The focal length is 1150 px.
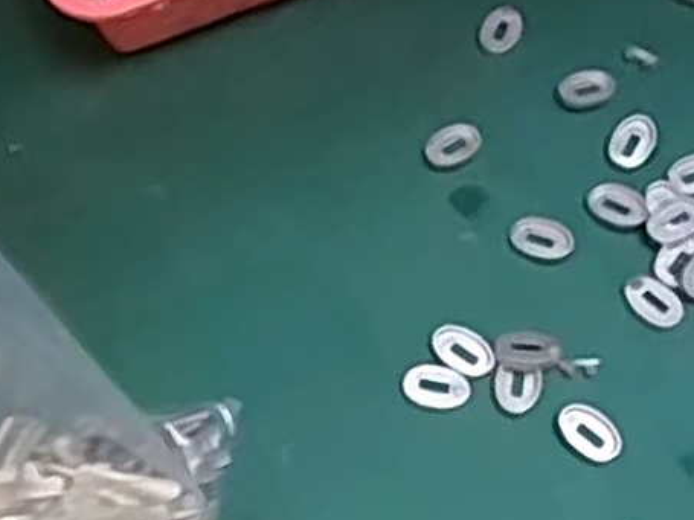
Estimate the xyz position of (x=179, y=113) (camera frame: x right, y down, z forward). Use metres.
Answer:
(-0.113, -0.097, 0.795)

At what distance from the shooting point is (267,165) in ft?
2.510

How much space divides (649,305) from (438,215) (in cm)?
14.2

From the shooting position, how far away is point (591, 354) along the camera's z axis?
0.675 m

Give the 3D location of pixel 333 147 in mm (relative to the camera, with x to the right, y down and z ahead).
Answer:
(-9, -73, 769)

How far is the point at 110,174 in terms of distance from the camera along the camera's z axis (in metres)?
0.761

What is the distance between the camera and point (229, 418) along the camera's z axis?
65.7cm

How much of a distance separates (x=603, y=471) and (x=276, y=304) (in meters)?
0.216

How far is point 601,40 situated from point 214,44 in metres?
0.269

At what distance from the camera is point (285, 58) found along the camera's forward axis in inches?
32.20

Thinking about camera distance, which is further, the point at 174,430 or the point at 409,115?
the point at 409,115

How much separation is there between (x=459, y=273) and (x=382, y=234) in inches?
2.21

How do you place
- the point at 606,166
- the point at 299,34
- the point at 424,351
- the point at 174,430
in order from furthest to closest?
the point at 299,34 > the point at 606,166 > the point at 424,351 > the point at 174,430

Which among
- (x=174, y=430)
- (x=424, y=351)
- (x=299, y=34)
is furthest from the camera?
(x=299, y=34)

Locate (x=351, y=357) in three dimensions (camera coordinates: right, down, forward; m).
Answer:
(0.003, 0.058, 0.677)

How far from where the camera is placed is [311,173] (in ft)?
2.488

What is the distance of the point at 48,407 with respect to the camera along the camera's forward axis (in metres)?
0.616

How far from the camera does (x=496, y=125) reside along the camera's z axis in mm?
765

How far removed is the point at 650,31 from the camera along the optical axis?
0.803 meters

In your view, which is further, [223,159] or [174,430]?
[223,159]

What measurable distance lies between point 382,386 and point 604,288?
0.497ft

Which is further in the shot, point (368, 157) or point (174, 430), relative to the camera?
point (368, 157)

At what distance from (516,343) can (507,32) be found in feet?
0.787
